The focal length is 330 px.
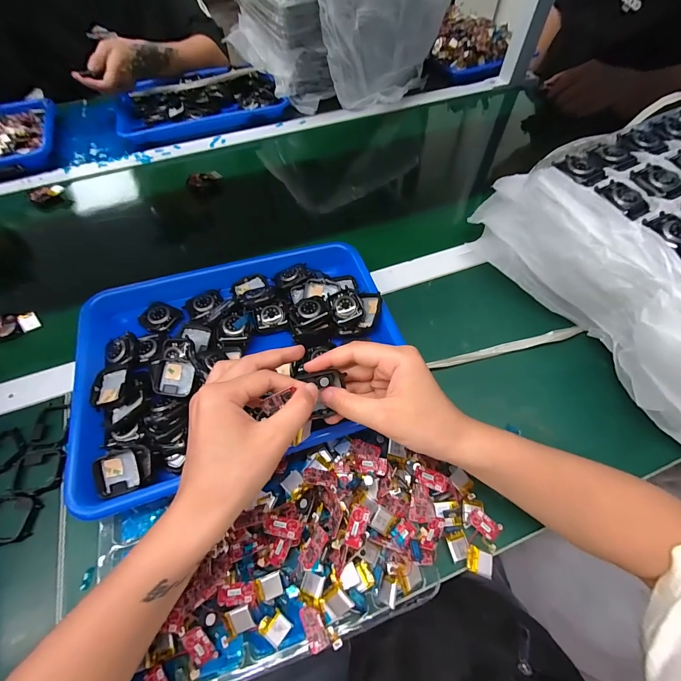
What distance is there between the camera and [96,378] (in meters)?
0.338

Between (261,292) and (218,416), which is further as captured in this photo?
(261,292)

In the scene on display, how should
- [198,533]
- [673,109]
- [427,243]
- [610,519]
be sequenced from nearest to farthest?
[198,533] → [610,519] → [673,109] → [427,243]

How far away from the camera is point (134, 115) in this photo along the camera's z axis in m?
0.679

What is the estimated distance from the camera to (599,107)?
1.983 feet

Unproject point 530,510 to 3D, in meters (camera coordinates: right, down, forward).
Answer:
(0.154, 0.138, 0.272)

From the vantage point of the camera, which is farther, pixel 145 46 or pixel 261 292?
pixel 145 46

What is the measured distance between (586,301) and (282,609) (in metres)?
0.406

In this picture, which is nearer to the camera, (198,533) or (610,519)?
(198,533)

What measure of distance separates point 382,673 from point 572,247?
465 mm

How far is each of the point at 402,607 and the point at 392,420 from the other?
152mm

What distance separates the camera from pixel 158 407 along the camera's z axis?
31.2 centimetres

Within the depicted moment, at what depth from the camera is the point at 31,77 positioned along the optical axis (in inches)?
32.57

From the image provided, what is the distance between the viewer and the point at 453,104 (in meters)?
0.742

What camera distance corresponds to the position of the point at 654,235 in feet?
0.944

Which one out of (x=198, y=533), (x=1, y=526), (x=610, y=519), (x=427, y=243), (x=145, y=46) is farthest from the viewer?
(x=427, y=243)

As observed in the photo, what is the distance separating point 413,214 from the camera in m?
1.911

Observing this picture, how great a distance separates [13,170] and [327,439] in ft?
2.394

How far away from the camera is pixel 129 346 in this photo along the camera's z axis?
35.7 cm

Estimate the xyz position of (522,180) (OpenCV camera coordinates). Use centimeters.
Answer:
(20.3, -17.9, 37.3)

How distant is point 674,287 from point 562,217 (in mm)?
112

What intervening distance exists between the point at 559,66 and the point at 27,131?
4.141ft

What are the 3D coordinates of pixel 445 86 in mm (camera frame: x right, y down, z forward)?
(222, -538, 708)
